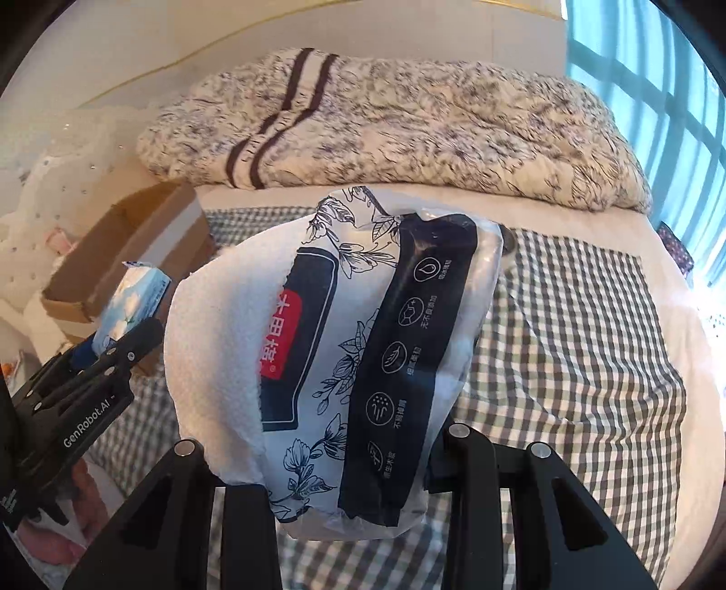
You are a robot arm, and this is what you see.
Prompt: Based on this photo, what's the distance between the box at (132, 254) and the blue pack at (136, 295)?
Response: 18.2 cm

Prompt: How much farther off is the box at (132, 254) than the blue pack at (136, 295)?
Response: 11.2 cm

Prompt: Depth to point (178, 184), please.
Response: 35.4 cm

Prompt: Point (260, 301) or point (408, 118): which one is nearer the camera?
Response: Point (260, 301)

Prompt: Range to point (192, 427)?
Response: 6.7 cm

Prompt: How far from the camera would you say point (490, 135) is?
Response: 47.0 cm

